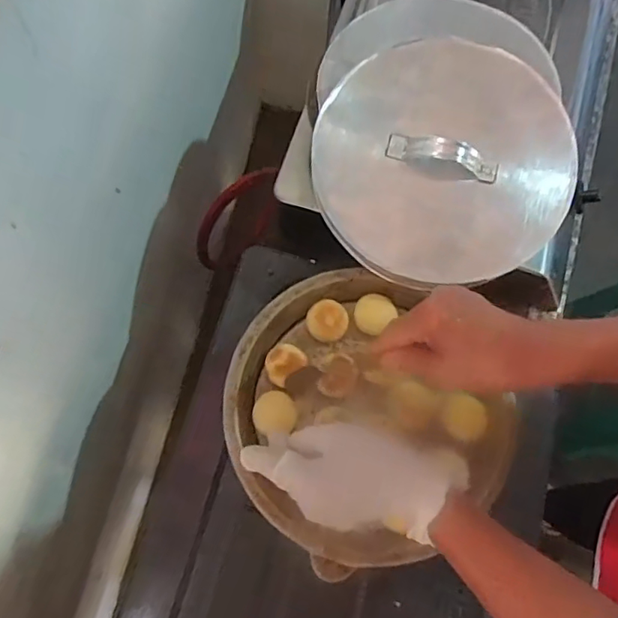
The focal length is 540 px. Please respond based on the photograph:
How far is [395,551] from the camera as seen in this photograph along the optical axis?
18.26 inches

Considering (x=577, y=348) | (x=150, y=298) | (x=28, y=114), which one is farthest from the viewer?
(x=150, y=298)

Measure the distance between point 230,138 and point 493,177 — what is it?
2.474 feet

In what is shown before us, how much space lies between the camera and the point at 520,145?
1.793ft

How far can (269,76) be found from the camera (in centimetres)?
110.2

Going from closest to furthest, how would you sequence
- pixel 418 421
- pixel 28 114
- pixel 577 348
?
pixel 577 348
pixel 418 421
pixel 28 114

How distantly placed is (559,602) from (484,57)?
1.584 feet

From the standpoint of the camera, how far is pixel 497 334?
37.1 centimetres

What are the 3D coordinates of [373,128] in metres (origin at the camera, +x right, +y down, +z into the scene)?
(0.064, -0.179, 0.540)

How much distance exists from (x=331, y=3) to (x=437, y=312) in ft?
2.85

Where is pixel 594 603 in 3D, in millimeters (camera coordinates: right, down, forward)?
(168, 173, 320)

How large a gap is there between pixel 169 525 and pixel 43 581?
0.28 m

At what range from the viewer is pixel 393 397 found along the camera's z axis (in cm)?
52.0

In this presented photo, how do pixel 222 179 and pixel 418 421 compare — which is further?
pixel 222 179

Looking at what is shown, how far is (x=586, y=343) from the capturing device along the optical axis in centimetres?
35.7

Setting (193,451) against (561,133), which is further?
(193,451)

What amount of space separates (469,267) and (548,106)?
19.0cm

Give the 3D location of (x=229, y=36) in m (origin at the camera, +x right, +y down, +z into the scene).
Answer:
(-0.121, -0.413, 0.823)

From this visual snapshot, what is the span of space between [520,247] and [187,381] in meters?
0.82

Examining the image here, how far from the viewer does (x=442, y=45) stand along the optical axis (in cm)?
55.1

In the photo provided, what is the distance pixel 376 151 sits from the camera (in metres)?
0.54

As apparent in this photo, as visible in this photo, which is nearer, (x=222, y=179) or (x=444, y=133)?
(x=444, y=133)

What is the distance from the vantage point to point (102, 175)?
2.310 feet
